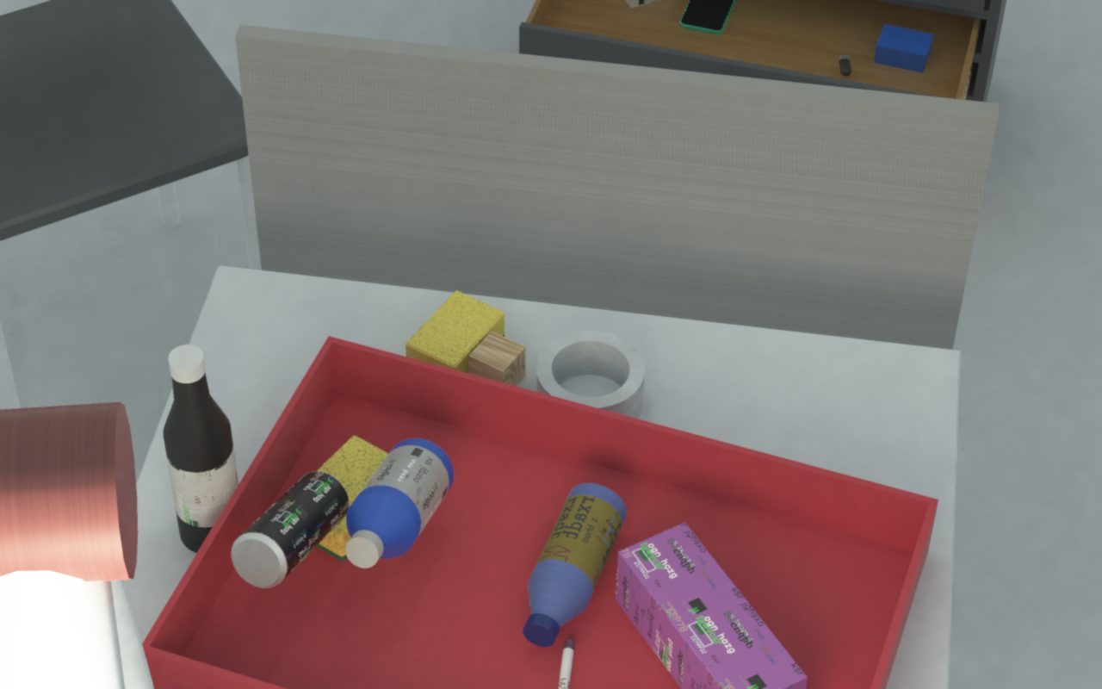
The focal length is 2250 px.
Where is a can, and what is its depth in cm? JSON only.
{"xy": [290, 530], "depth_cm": 193.7}
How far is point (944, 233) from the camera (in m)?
2.390
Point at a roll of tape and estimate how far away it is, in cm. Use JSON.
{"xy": [596, 361], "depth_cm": 222.5}
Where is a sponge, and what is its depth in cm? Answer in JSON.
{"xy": [455, 332], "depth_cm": 222.5}
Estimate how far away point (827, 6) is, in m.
3.487
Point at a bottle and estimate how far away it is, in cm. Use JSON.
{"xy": [197, 449], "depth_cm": 197.2}
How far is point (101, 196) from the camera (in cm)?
288.2
